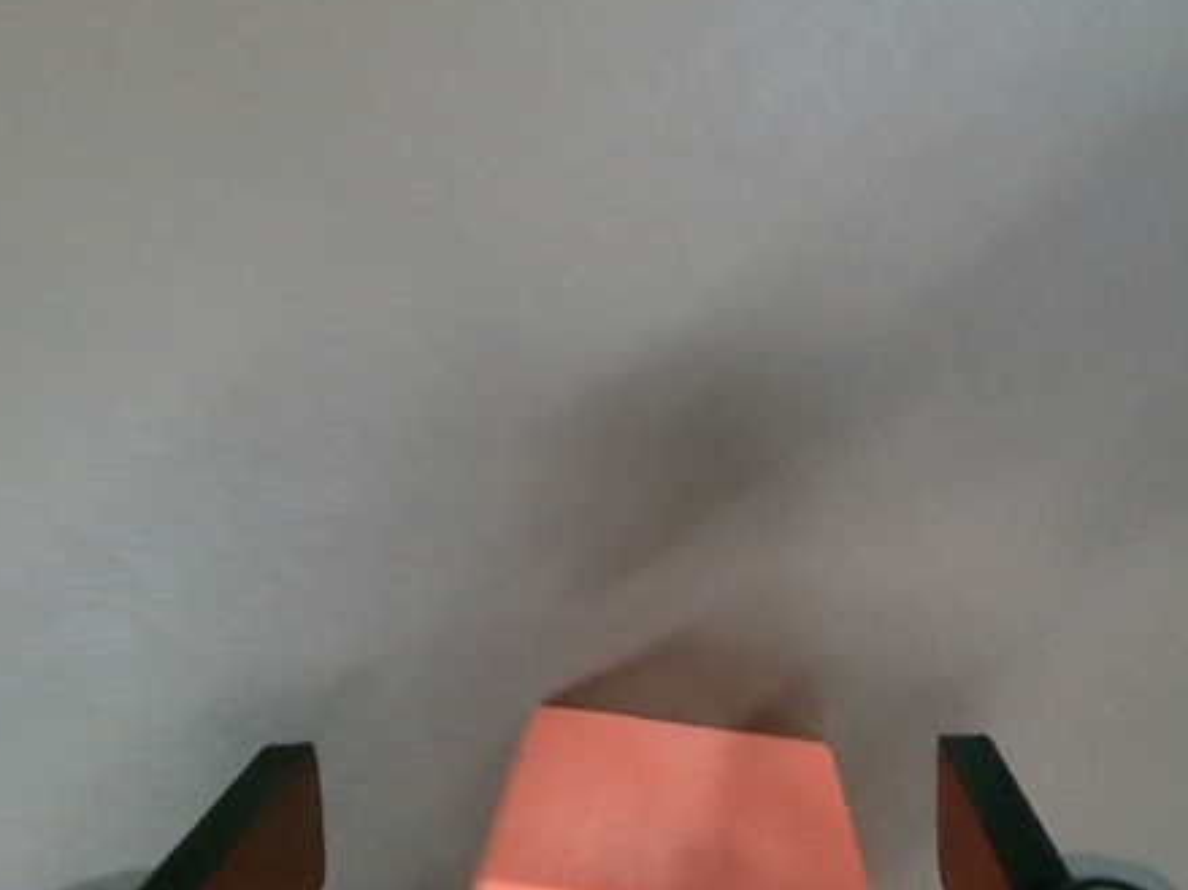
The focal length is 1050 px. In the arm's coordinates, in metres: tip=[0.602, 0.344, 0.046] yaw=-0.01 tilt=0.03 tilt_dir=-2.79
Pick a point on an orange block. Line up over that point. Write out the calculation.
Orange block: at (672, 875)
Where the gripper would land: (649, 642)
Gap right in the image ~ 0.006 m
Gap up in the image ~ -0.022 m
Image right, in the arm's axes = (cos(yaw), sin(yaw)) = (cos(-0.01), sin(-0.01)) = (1.000, -0.010)
Image up, in the arm's axes = (-sin(yaw), cos(yaw)) = (0.010, 1.000)
Move = gap right * image right + gap up * image up = 0.006 * (1.000, -0.010) + (-0.022) * (0.010, 1.000) = (0.006, -0.022) m
Goal = tip + move = (0.602, 0.344) + (0.006, -0.022) = (0.608, 0.322) m
Length of the move = sqrt(0.006**2 + (-0.022)**2) = 0.023 m
Lined up to begin with (within 0.02 m)? 0.023 >= 0.02, so no
